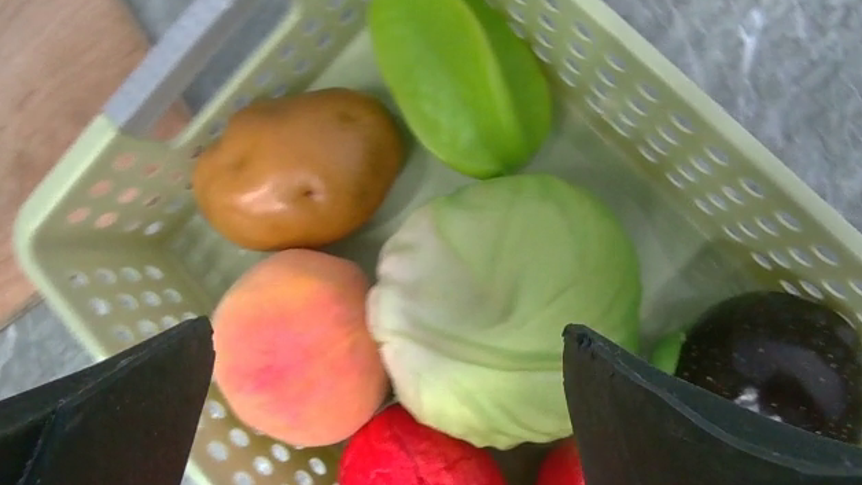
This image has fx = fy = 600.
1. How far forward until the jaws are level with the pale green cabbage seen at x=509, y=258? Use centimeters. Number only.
3.8
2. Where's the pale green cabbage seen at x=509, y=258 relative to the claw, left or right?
right
